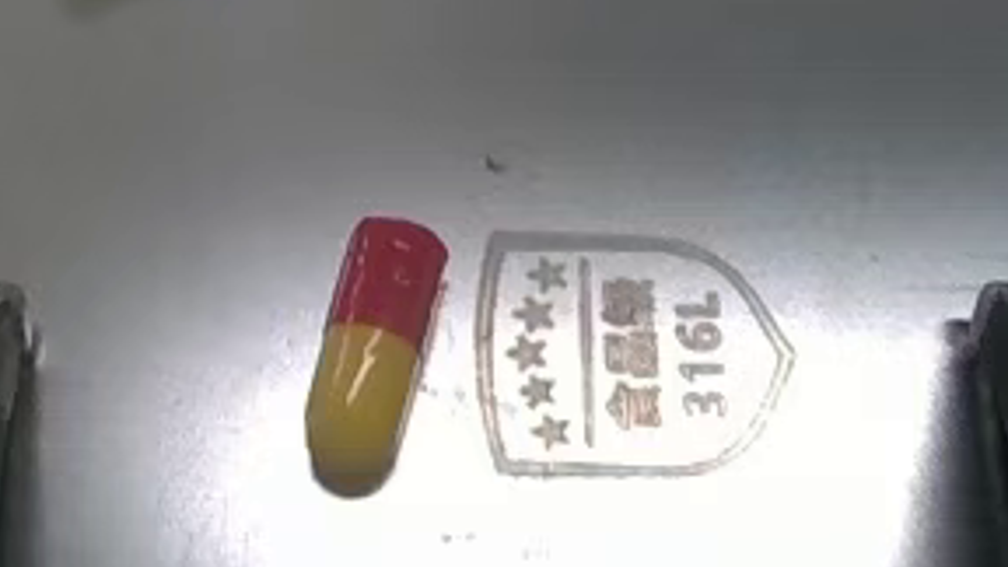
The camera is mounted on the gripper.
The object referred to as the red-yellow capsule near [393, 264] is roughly 0.020 m long.
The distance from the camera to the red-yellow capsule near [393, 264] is 0.101 m.
